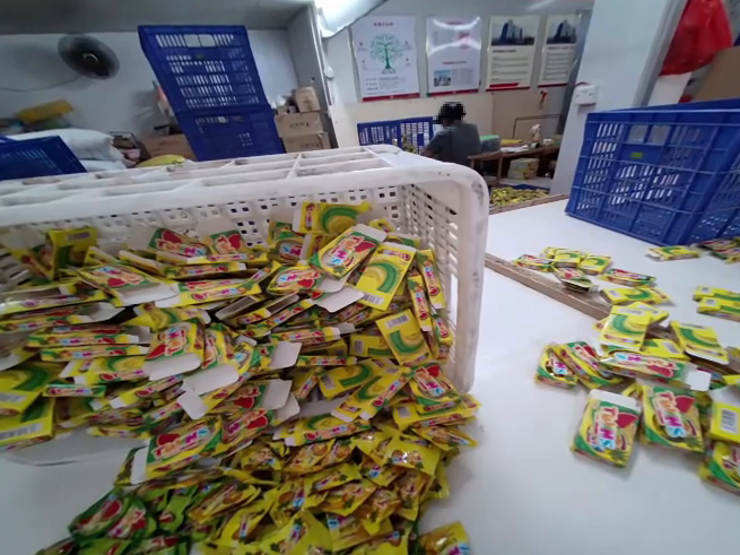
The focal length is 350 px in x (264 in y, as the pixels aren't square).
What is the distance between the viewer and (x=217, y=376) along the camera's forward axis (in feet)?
1.423

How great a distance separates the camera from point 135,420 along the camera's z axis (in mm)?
502

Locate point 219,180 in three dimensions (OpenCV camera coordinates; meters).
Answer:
(-0.154, -0.132, 0.391)

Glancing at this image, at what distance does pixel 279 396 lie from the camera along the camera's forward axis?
0.475 m

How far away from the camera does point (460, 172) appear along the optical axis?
29.0 centimetres

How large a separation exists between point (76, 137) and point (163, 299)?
3.671 metres

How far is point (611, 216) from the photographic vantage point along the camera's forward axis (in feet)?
3.746

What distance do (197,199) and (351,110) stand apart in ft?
16.678

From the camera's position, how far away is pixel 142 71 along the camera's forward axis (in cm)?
465.4

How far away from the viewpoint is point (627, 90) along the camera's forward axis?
1477 millimetres

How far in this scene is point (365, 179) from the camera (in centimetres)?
28.8

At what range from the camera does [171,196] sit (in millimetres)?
282

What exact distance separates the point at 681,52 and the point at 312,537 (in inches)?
82.10

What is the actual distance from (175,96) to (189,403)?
2.091 m

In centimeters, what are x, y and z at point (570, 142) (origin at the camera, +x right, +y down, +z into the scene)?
(99.5, -87.3, 177.1)

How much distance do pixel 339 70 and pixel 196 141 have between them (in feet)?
9.602

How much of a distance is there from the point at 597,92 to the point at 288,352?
1.997 m

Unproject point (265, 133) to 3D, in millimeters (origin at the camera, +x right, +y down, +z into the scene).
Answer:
(-567, -1041, 2093)
